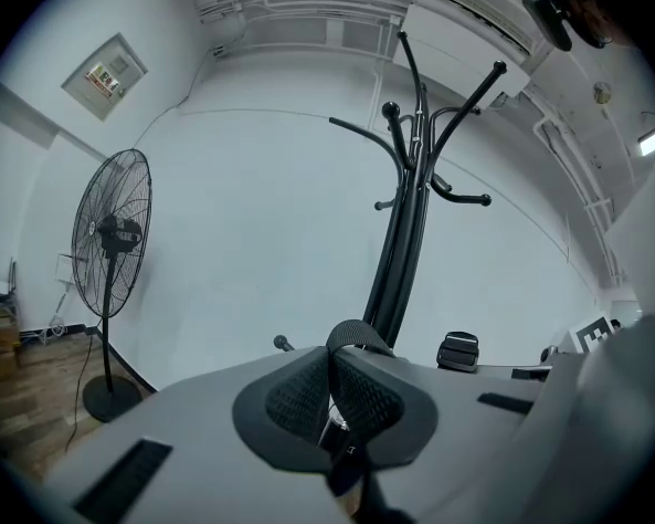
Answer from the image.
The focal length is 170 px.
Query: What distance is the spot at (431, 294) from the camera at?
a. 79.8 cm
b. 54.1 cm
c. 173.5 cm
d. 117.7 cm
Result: a
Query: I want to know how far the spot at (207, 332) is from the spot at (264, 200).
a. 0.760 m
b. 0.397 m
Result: a
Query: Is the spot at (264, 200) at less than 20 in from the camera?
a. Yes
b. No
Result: b
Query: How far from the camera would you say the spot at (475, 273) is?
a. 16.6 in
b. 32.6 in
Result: b
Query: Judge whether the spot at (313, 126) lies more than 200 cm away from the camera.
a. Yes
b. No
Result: b
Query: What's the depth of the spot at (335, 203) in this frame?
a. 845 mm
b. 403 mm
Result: a
